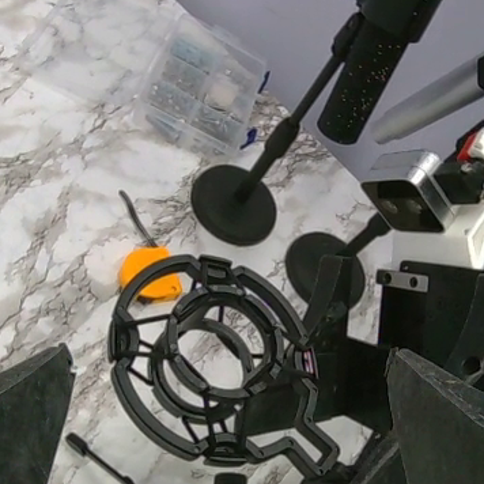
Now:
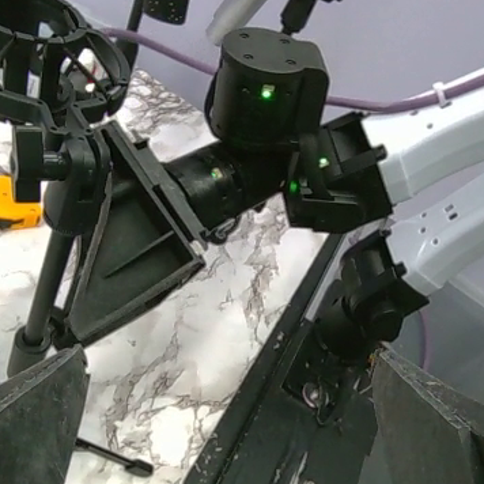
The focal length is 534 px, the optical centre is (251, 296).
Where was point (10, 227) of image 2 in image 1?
[151, 302]
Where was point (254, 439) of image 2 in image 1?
out of view
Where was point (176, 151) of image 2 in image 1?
[307, 209]
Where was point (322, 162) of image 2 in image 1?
out of view
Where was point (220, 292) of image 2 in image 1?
hidden
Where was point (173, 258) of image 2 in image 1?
moved
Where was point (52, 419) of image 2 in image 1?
on the gripper
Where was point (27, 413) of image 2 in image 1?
on the gripper
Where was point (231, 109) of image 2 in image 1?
moved
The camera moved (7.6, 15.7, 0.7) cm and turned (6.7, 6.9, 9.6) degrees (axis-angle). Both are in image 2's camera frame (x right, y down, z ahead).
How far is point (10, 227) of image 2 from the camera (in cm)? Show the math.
Match in image 1: (151, 302)
Lens distortion: small
Without the rotation = (151, 302) rotated by (-6.7, -6.9, -9.6) degrees = (89, 389)
Disparity in y = 389 - 227 = 162 px
Pixels from centre = 389 - 296 = 93 px
Depth = (focal length * move down - pixels from centre * move ahead) / disparity = (534 * 15.7 - 93 * 0.7) / 162 = (8383.8 - 65.1) / 162 = 8318.7 / 162 = 51.4 cm
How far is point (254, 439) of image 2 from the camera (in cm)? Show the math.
Match in image 1: out of view, so can't triangulate
Depth ~ 50.0 cm
